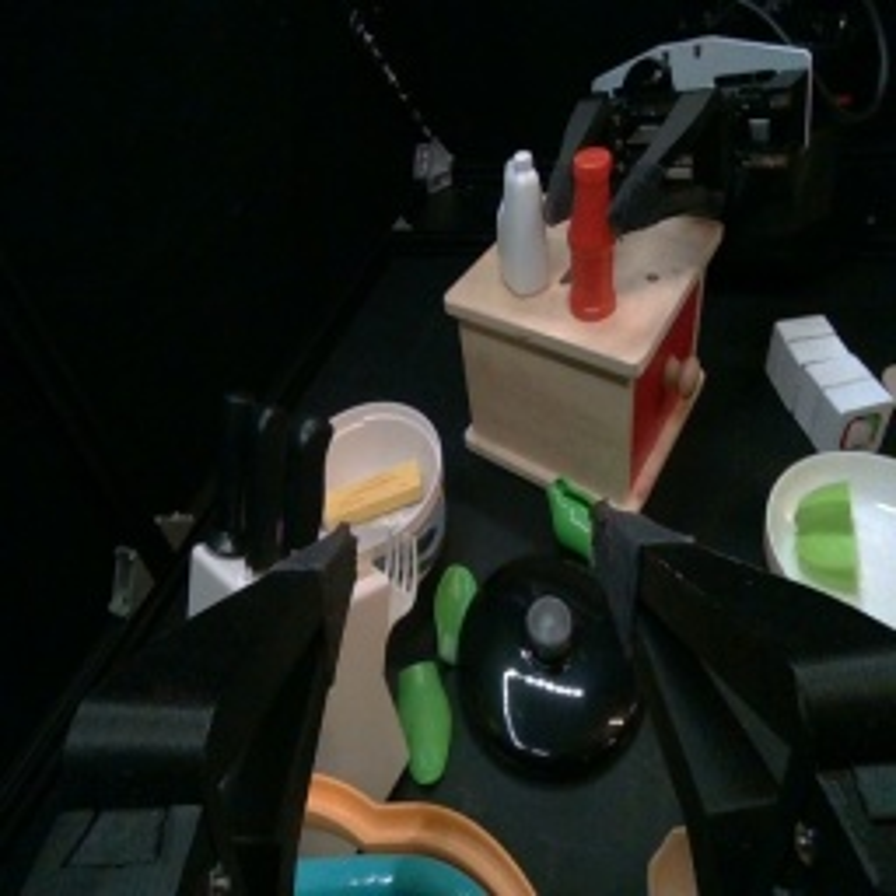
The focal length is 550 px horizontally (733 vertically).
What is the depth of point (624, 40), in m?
0.624
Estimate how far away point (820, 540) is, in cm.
34.1
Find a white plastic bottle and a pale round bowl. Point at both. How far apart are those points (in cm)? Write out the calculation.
White plastic bottle: at (519, 225), depth ≈ 34.4 cm
Pale round bowl: at (376, 474), depth ≈ 42.3 cm
Gap across the image ≈ 15.6 cm
Depth gap = 42.3 − 34.4 = 7.9 cm
Distance = √(gap across the image² + depth gap²) = √(15.6² + 7.9²) = 17.5 cm
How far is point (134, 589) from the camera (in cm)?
38.2
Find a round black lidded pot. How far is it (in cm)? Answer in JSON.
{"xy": [561, 666], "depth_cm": 31.3}
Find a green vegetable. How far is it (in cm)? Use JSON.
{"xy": [428, 722], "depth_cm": 32.2}
